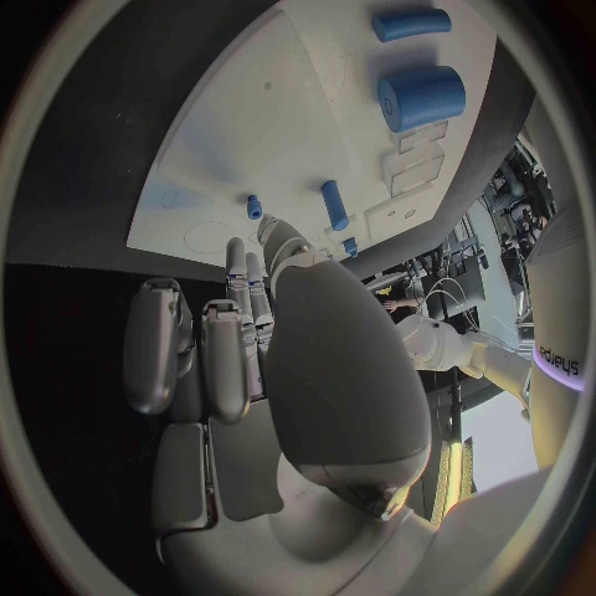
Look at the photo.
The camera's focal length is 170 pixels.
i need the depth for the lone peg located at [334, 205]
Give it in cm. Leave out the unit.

13.8

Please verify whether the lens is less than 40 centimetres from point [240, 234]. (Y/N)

Y.

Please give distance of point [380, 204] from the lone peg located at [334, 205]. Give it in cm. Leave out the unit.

12.2

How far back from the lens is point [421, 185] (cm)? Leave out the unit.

17.6

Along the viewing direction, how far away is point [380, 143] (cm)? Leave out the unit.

11.6

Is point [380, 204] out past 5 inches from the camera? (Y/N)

Y.

